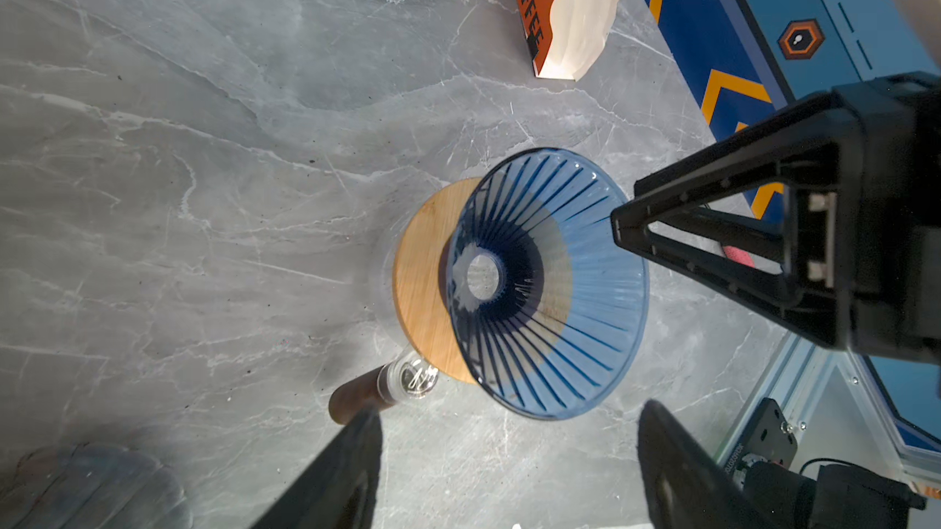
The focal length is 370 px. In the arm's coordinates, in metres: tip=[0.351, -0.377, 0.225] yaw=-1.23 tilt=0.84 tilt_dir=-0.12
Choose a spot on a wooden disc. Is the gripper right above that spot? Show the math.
Wooden disc: pixel (418, 277)
Going straight down, the gripper lands at: (413, 373)
Offset right in the picture ≈ -0.006 m
Offset up in the picture ≈ 0.043 m
Picture right, in the arm's axes = (cos(yaw), sin(yaw)) = (cos(-1.23), sin(-1.23)) = (0.334, -0.942)
Picture up, in the arm's axes = (-sin(yaw), cos(yaw)) = (0.942, 0.334)
Move = offset right × picture right + offset up × picture up = -0.006 × (0.334, -0.942) + 0.043 × (0.942, 0.334) = (0.039, 0.020) m
Goal = tip + move = (0.351, -0.377) + (0.039, 0.020) = (0.390, -0.357) m
Length of the move = √(0.039² + 0.020²) = 0.044 m
Lined up (within 0.02 m)? 0.044 ≥ 0.02, so no
